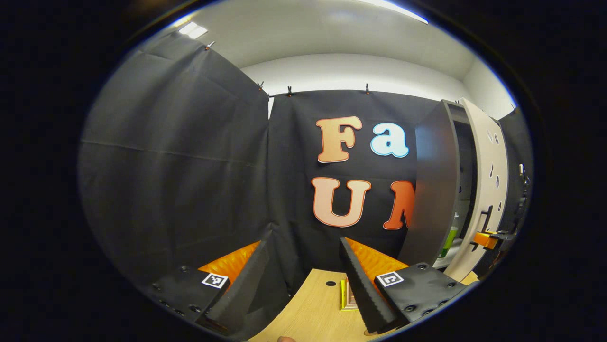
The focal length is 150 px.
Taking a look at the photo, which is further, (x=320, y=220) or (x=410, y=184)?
(x=320, y=220)

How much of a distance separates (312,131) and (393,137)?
54.0 cm

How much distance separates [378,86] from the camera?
88.8 cm

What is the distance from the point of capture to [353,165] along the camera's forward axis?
2.864 ft

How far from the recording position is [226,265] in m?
0.088

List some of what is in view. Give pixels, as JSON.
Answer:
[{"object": "tall cabinet", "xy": [431, 189]}, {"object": "green bottle", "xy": [449, 240]}, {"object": "wooden table", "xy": [312, 314]}, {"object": "coaster", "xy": [349, 294]}]

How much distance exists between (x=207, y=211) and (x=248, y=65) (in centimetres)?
270.3

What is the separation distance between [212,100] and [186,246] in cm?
72.7

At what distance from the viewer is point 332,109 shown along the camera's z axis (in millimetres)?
959

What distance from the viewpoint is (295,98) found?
105.4cm

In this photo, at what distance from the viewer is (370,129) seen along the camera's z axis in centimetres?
85.9

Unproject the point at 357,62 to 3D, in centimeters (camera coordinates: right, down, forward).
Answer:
(65.8, -144.0, 124.2)

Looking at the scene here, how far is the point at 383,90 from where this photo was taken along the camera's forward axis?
2.877ft

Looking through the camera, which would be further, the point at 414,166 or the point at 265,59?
the point at 265,59

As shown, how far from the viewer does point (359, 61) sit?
1.236 metres

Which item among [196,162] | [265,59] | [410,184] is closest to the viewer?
[196,162]

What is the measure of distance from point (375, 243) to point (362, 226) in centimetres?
16.3

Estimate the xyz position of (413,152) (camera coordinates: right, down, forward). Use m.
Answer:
(0.684, -0.131, 0.737)
